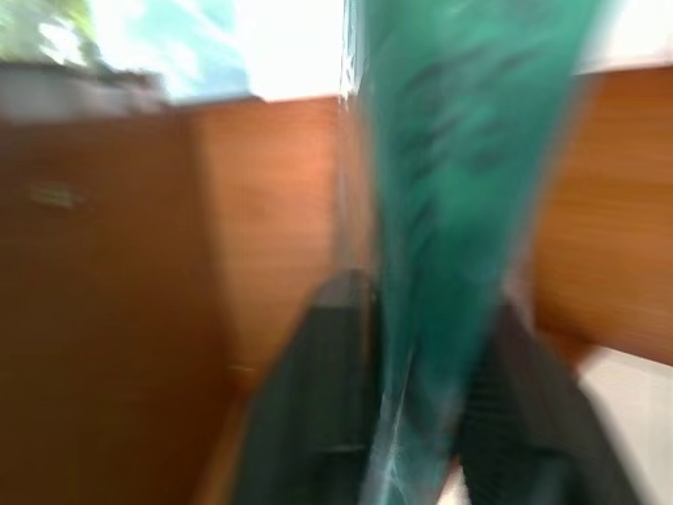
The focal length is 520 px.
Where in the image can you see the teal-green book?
(466, 151)

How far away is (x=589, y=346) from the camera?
1.034ft

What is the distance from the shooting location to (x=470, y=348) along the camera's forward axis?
0.070 meters

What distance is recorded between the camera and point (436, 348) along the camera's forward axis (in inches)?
2.73

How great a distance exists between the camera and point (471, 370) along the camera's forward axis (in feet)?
0.233

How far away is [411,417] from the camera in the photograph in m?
0.075

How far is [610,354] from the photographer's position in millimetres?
309

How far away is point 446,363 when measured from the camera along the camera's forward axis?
70mm
